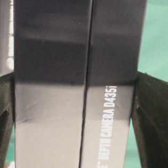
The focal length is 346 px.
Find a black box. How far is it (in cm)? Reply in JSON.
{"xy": [82, 43], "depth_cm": 13.4}
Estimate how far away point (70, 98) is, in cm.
14.4
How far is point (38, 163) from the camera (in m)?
0.157
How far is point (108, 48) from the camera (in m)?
0.136
